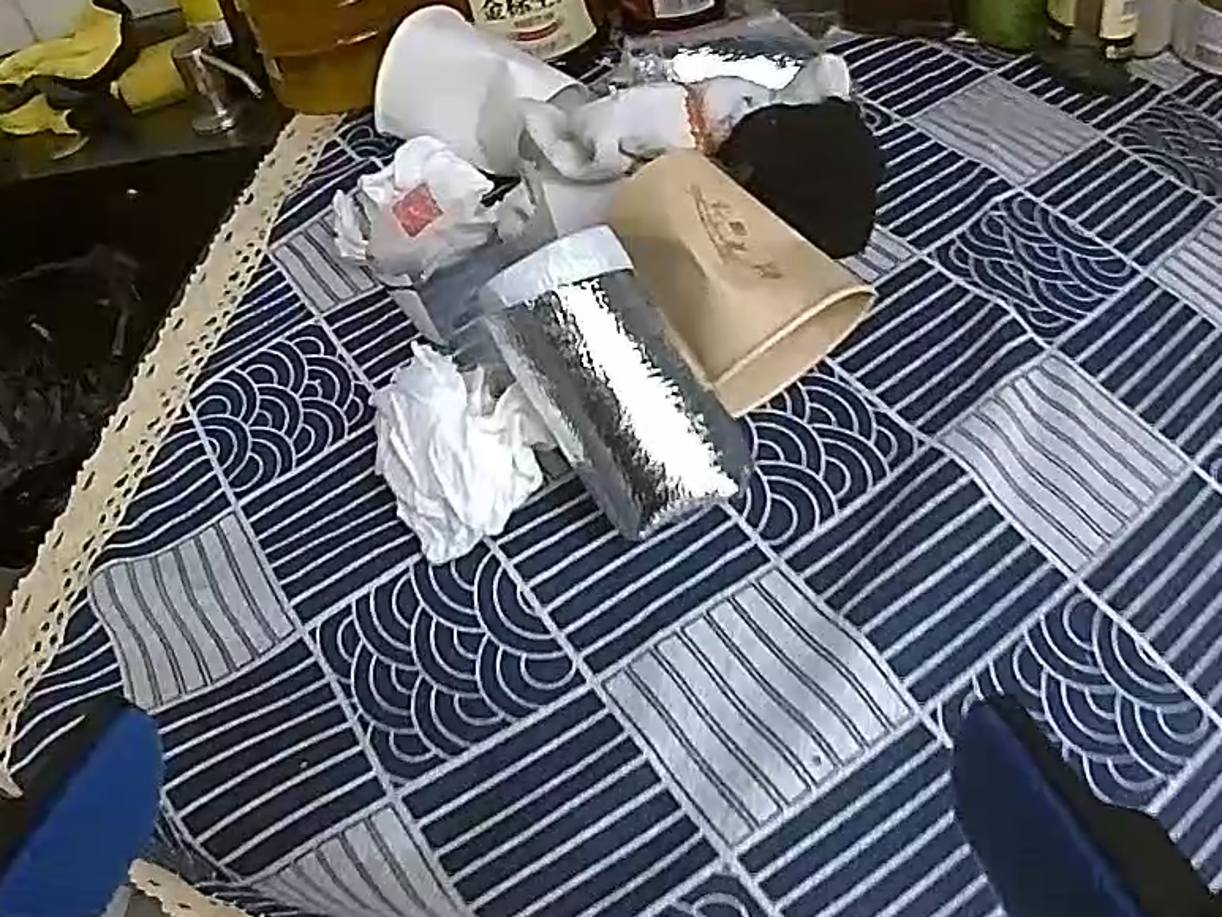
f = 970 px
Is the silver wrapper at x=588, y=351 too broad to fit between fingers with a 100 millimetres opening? No.
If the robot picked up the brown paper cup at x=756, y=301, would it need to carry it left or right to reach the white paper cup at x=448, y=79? Left.
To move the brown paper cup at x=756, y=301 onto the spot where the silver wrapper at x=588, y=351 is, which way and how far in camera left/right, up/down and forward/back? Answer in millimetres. Left by 56 millimetres, down by 19 millimetres, back by 14 millimetres.
